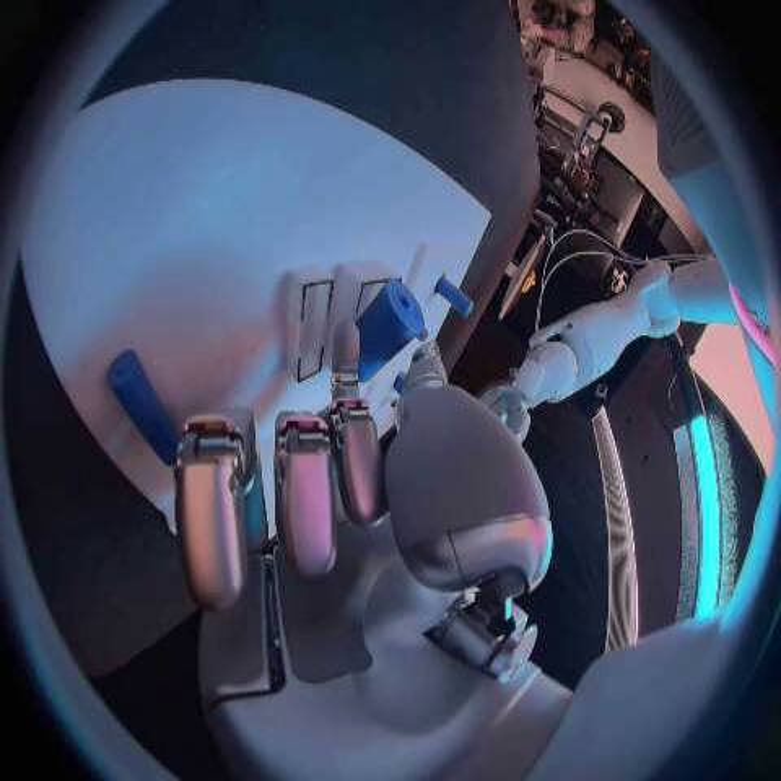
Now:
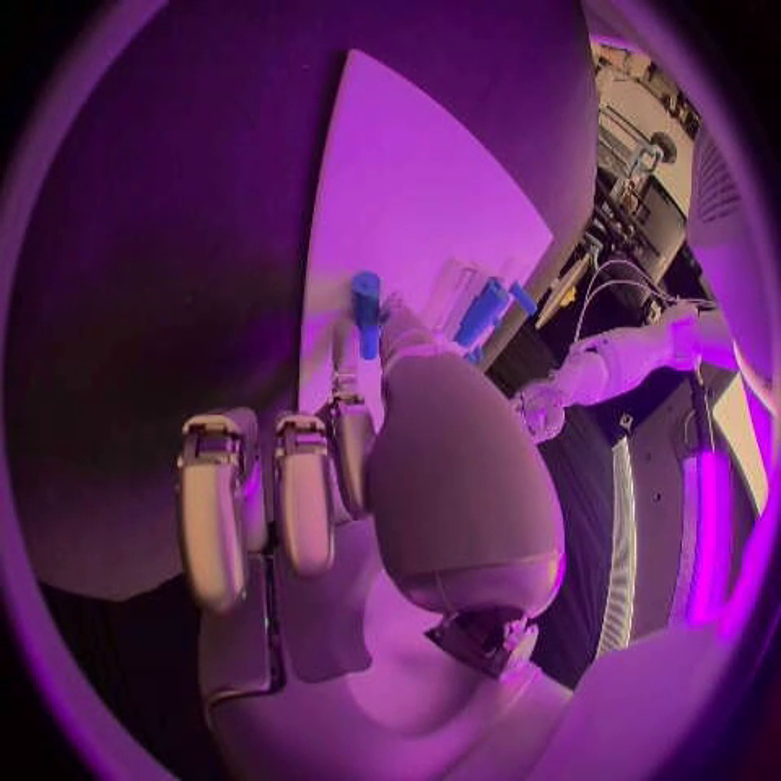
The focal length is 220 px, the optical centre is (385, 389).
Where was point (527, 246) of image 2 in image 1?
[451, 230]
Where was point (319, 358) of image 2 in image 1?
[143, 461]
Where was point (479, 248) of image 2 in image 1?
[347, 247]
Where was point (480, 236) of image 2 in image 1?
[341, 230]
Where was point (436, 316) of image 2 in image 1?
[296, 362]
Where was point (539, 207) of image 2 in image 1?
[454, 173]
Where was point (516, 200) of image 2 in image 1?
[401, 164]
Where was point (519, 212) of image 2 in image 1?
[415, 181]
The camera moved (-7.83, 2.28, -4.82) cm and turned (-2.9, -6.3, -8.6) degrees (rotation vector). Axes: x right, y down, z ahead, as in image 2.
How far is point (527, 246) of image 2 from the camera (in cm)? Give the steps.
Same point in image 1: (451, 230)
Lens distortion: too large to triangulate
Depth ≈ 22.7 cm
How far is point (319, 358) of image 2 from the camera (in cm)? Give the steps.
Same point in image 1: (143, 461)
Lens distortion: too large to triangulate
Depth ≈ 13.1 cm
